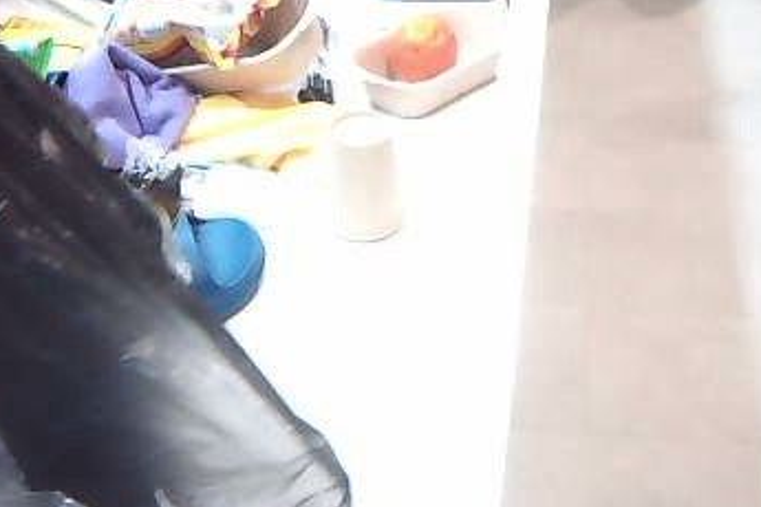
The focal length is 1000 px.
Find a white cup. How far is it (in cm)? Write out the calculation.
Pixel: (365, 179)
Endpoints: (356, 113), (374, 241)
Span in pixels = sqrt((374 - 356)^2 + (241 - 113)^2) = 129 px
Actual span ≈ 11.5 cm
Distance from the camera = focal length * actual span / span in pixels = 1000 * 11.5 / 129 = 89.1 cm
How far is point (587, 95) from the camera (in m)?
2.671
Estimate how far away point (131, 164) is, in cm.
89.9
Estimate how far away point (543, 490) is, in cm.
165.3
